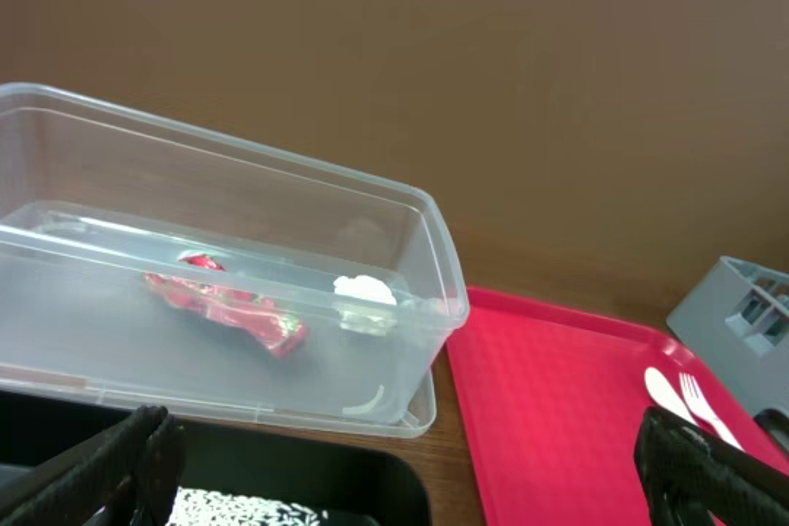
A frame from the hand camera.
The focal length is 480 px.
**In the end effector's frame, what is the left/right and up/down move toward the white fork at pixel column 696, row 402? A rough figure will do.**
right 267 mm, then down 237 mm

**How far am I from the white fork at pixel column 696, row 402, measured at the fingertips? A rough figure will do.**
approx. 446 mm

